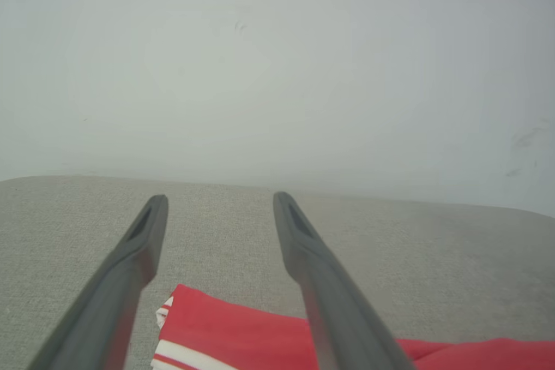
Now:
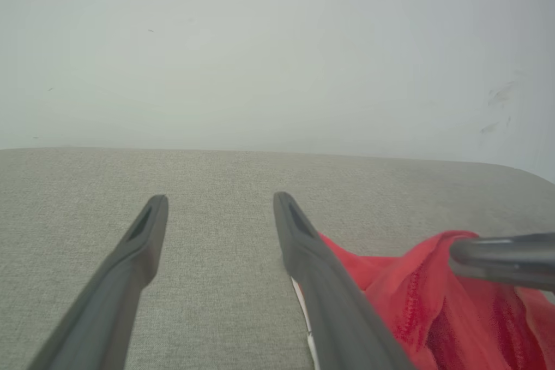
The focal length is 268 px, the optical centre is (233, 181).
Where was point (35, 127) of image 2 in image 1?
[67, 154]
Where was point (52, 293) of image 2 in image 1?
hidden
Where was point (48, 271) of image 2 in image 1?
hidden
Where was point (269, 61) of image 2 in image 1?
[293, 102]
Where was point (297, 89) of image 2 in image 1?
[319, 128]
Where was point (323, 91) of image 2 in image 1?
[344, 131]
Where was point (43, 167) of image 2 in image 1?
[76, 198]
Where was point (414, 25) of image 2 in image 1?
[436, 72]
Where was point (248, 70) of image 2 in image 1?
[272, 110]
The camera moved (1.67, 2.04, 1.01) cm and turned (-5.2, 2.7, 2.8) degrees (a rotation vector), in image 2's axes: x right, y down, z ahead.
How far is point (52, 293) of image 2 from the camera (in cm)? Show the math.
Match in image 1: hidden, so can't triangulate
Depth by eye ~ 20.5 cm
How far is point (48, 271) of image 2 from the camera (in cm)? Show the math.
Match in image 1: hidden, so can't triangulate
Depth by eye ~ 22.1 cm
